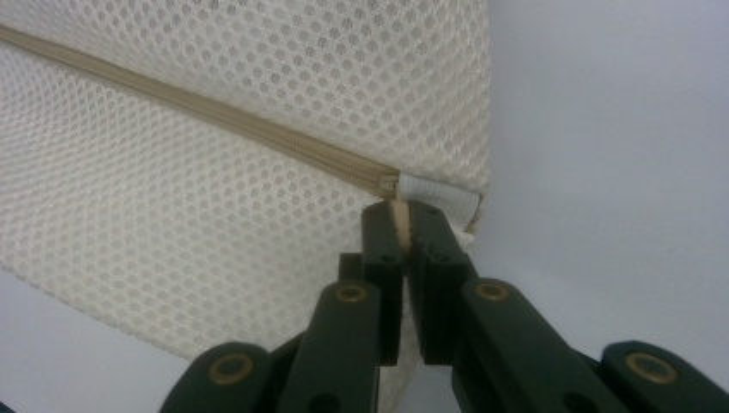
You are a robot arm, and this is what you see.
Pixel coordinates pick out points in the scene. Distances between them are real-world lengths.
Quick check: how far is point (191, 47) from point (189, 80)? Answer in a sentence. The distance is about 0.011 m.
For this image, determine the depth of point (189, 80). Tell me briefly. Looks like 0.108 m.
What depth would a depth sensor at the camera report for point (202, 317)? Tell me briefly. Approximately 0.098 m.
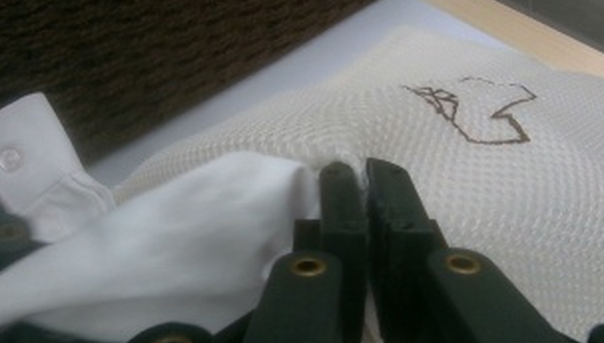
Quick check: how far is point (20, 334) from point (549, 40)? Answer in a sentence. The distance is about 0.438 m.
For this image, determine the depth of point (455, 76). Tell me briefly. Looks like 0.332 m.
What depth would a depth sensor at the camera report for point (20, 334)? Tell me briefly. Approximately 0.087 m.
